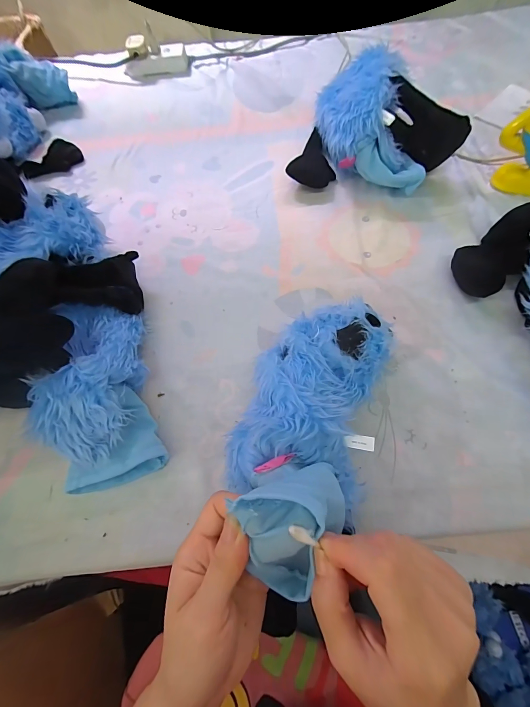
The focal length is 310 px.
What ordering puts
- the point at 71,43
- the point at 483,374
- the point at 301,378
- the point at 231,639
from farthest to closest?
the point at 71,43 > the point at 483,374 > the point at 301,378 > the point at 231,639

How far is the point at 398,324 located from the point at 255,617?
0.995 feet

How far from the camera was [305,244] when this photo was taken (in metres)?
0.419

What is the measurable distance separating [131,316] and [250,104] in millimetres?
507

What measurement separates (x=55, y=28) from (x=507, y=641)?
286.8 cm

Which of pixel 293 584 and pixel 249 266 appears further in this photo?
pixel 249 266

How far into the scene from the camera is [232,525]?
181 mm

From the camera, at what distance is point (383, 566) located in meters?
0.138

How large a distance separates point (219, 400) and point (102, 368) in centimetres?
11.7

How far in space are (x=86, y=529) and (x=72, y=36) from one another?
7.281 ft

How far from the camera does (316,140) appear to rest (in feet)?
1.610

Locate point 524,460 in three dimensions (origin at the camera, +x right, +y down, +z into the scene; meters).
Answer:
(0.245, 0.101, 0.291)

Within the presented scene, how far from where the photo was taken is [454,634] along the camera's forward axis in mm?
135

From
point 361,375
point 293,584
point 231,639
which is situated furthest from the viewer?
point 361,375

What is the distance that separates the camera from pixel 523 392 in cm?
31.1

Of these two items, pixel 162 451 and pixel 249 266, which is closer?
pixel 162 451

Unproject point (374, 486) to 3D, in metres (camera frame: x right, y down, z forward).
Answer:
(0.101, 0.123, 0.283)

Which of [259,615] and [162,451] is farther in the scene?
[162,451]

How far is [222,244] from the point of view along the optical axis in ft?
1.405

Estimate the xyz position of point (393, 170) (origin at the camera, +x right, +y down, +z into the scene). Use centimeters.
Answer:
(17.3, -24.7, 41.4)

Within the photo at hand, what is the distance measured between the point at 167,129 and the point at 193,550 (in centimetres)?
66.8

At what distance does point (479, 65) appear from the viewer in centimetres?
59.3

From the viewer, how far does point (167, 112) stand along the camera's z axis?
1.933 ft
